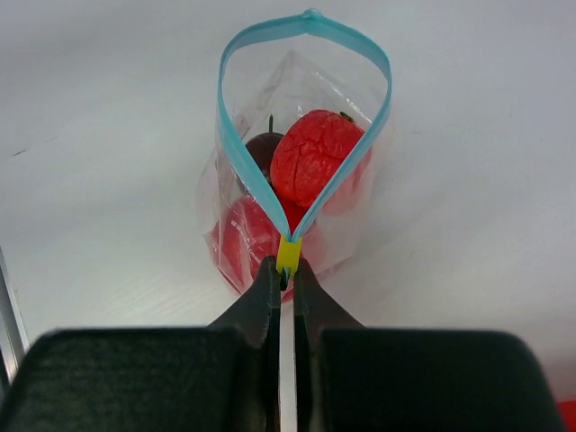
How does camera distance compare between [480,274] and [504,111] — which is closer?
[480,274]

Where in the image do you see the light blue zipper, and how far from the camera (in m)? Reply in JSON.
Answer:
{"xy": [306, 25], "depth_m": 0.386}

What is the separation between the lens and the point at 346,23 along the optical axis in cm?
38.5

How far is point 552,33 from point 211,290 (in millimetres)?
434

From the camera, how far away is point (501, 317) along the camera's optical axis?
10.98 inches

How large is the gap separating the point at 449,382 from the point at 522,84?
0.41 metres

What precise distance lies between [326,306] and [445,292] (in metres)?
0.23

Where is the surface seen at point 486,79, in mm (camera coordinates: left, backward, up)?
(-197, -354, 142)

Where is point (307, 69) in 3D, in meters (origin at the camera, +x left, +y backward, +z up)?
(-0.016, -0.367, 0.157)

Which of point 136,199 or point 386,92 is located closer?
point 136,199

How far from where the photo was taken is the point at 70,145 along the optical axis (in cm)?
34.9

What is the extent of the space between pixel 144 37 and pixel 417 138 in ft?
1.04

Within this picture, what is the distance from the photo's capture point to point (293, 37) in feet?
1.25

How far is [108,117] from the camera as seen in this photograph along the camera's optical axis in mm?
358

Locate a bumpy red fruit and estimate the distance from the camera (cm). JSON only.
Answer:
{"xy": [315, 157], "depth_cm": 21.0}

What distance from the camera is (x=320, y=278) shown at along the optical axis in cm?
29.5

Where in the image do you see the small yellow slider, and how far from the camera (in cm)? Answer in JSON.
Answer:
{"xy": [288, 255], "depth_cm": 12.8}

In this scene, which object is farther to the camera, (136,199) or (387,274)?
(136,199)

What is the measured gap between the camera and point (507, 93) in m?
0.35

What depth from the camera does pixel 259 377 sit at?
0.05 metres
